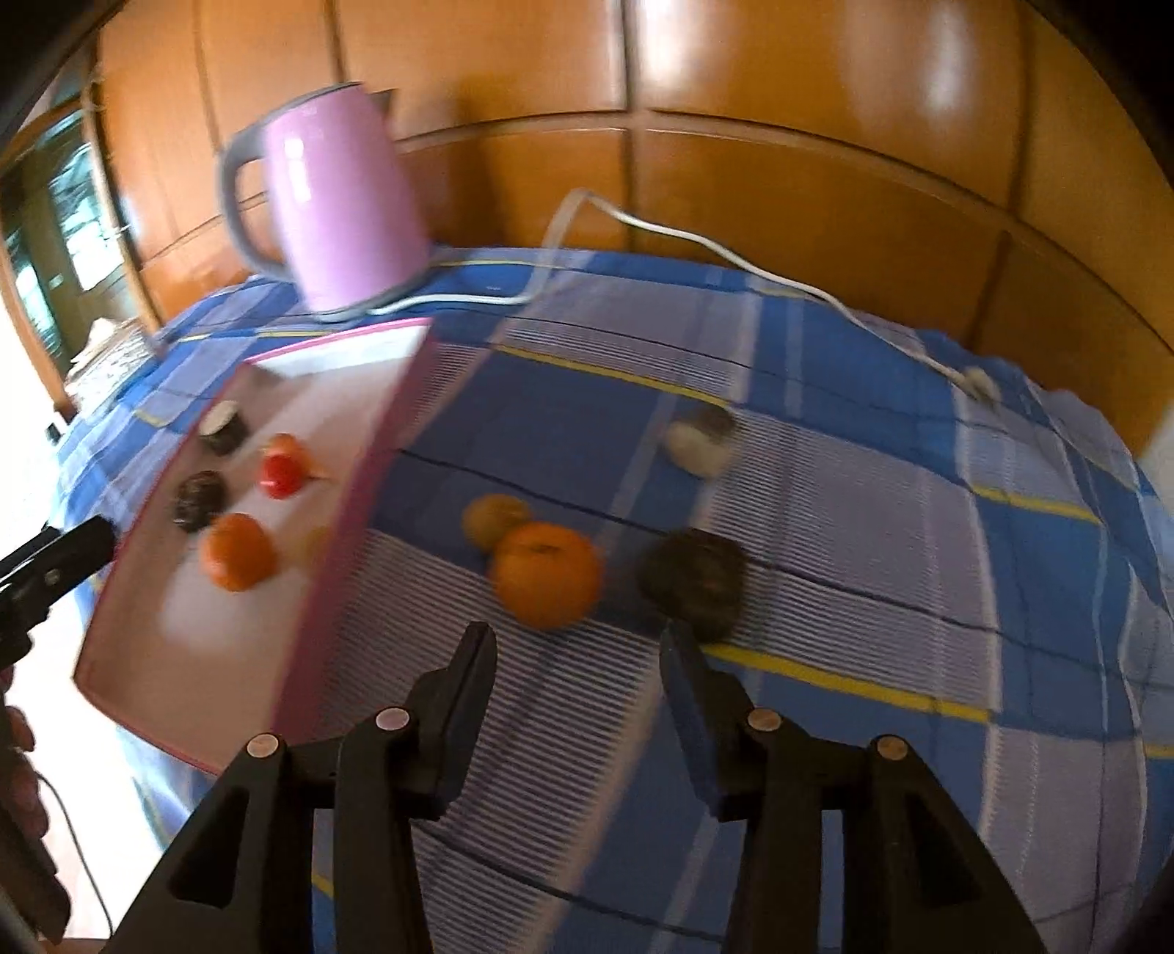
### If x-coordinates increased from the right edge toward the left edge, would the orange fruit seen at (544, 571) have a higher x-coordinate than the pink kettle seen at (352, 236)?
No.

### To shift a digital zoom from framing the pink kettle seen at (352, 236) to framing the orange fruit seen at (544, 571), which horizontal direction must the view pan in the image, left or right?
Right.

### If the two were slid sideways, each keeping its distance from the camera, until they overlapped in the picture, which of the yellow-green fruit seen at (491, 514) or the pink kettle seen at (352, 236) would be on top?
The yellow-green fruit.

